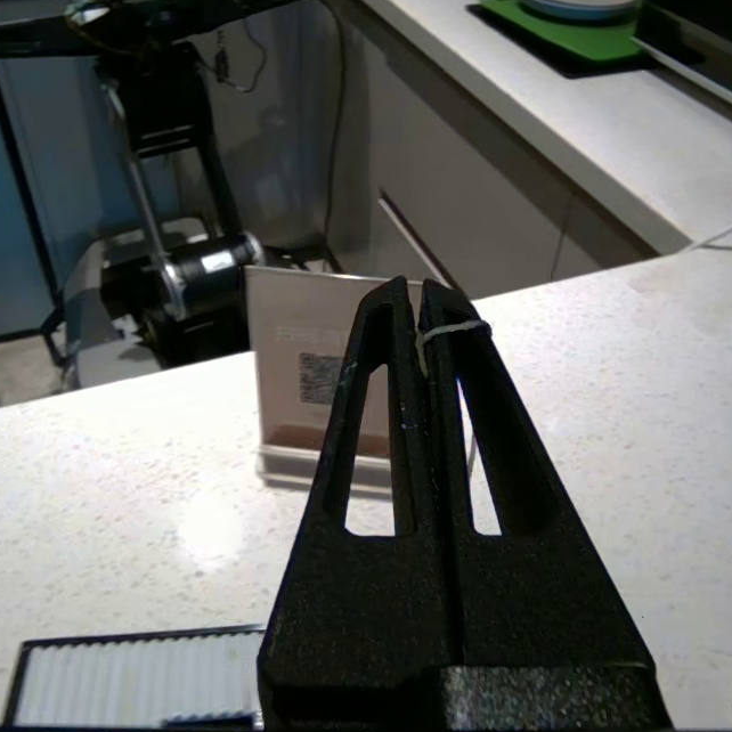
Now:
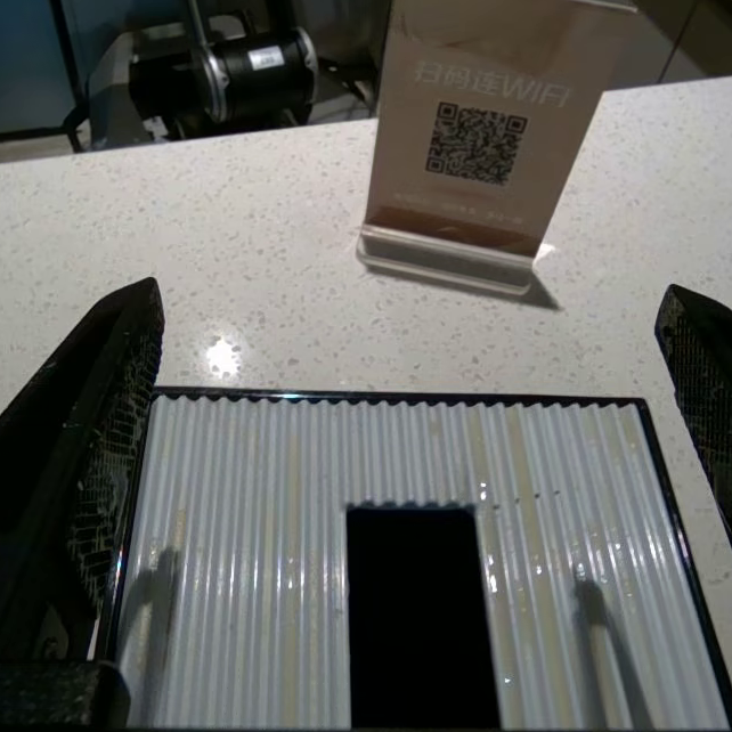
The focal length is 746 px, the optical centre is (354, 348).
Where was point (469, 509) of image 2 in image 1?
[250, 716]
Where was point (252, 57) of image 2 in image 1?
[205, 262]
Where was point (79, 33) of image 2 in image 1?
[56, 242]
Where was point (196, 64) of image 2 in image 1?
[157, 269]
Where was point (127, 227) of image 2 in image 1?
[63, 464]
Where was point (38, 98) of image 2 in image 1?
[19, 304]
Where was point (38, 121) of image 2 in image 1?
[20, 324]
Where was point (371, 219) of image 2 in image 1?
[267, 440]
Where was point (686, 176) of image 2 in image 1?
[542, 370]
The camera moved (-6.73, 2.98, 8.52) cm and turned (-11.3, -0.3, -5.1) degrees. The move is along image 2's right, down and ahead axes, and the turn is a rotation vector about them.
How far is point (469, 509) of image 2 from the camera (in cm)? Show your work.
In image 1: (250, 716)
Lens distortion: small
With the camera's turn undone = (250, 716) rotated by (11.3, 0.3, 5.1) degrees = (237, 538)
Parallax in x = 237 − 469 = -232 px
Pixels from centre = 237 − 354 = -117 px
Depth = (focal length × move right − pixels from centre × move ahead) ÷ parallax = (746 × (-6.73) − (-117) × 8.52) ÷ (-232) = (-5020.58 − (-996.84)) ÷ (-232) = -4023.74 ÷ (-232) = 17.3 cm
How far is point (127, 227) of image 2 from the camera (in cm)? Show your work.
In image 1: (63, 464)
Lens distortion: small
With the camera's turn undone = (63, 464) rotated by (11.3, 0.3, 5.1) degrees = (67, 290)
Parallax in y = 290 − 227 = 63 px
Pixels from centre = 290 − 348 = -58 px
Depth = (focal length × move down − pixels from centre × move ahead) ÷ parallax = (746 × 2.98 − (-58) × 8.52) ÷ 63 = (2223.08 − (-494.16)) ÷ 63 = 2717.24 ÷ 63 = 43.1 cm
